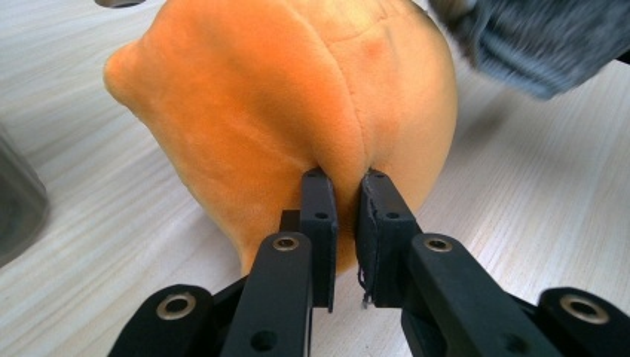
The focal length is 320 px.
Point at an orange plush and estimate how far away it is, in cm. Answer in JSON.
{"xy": [274, 88], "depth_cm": 9.2}
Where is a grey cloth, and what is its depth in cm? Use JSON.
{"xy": [541, 43], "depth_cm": 13.8}
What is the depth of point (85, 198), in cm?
17.2
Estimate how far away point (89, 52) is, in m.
0.251
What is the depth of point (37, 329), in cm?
13.3
